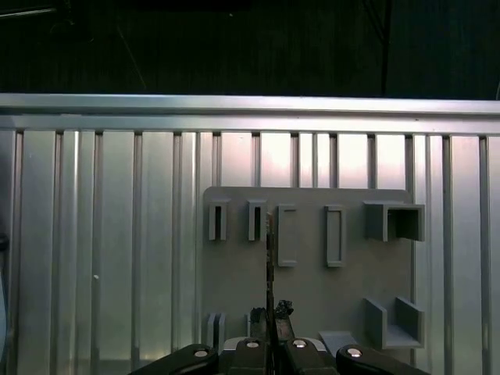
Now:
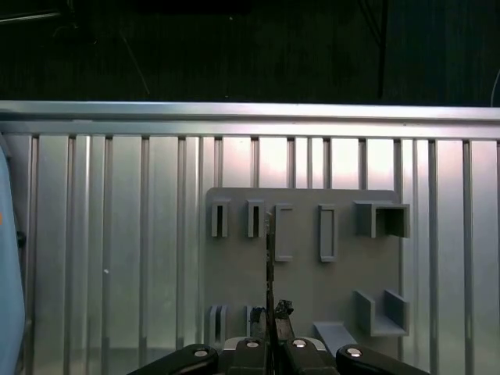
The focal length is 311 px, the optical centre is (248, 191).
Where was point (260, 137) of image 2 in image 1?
[262, 132]
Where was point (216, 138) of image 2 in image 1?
[215, 134]
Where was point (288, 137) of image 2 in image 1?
[292, 132]
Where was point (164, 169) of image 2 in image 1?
[158, 167]
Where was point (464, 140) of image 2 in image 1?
[480, 136]
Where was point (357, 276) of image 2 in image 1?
[366, 283]
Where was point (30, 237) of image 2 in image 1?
[14, 241]
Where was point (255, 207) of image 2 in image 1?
[257, 208]
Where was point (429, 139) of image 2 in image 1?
[443, 135]
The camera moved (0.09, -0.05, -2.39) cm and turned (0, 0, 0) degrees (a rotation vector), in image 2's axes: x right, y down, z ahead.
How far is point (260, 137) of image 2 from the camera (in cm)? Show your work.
In image 1: (262, 132)
Lens distortion: small
With the camera's turn undone = (262, 132) rotated by (0, 0, 0) degrees = (262, 132)
Disparity in y = 132 - 137 = -5 px, too small to triangulate
Estimated depth ≈ 33.9 cm
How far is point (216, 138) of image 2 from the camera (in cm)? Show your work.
In image 1: (215, 134)
Lens distortion: small
With the camera's turn undone = (215, 134) rotated by (0, 0, 0) degrees = (215, 134)
Disparity in y = 134 - 138 = -4 px, too small to triangulate
Estimated depth ≈ 34.0 cm
